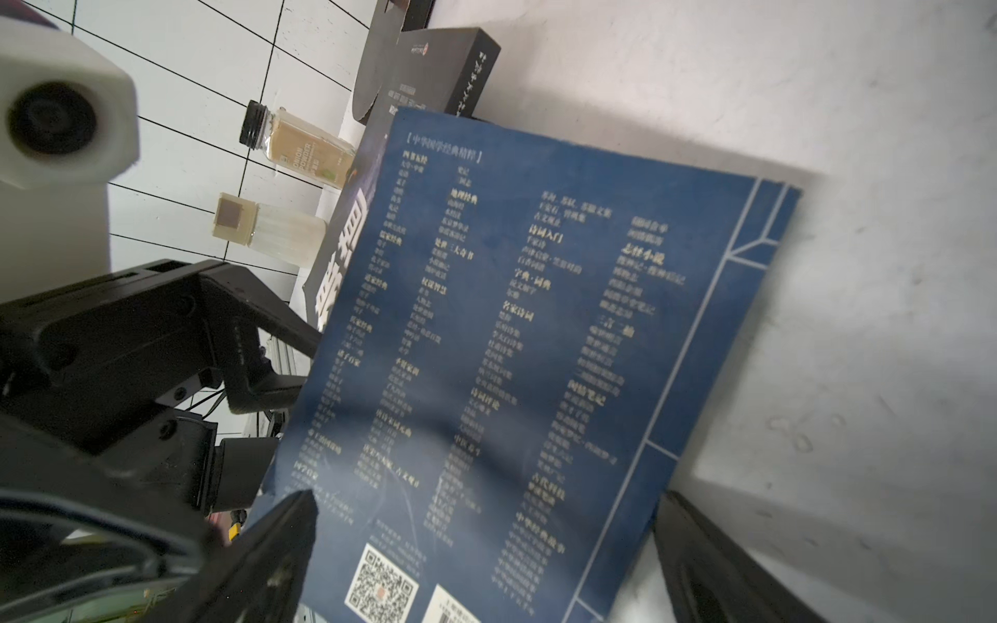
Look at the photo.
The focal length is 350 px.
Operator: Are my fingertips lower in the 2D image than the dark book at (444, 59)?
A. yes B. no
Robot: A.
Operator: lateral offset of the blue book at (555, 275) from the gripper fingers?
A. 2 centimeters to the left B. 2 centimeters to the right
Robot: B.
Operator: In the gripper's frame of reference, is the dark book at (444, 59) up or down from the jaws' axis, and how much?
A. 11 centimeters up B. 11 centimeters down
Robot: A.
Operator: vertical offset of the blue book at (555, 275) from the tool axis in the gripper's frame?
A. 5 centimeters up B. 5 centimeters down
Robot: A.
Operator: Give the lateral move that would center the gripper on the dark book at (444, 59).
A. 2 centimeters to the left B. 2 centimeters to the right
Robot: A.
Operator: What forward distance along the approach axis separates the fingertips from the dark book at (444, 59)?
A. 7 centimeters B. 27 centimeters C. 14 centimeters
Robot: C.
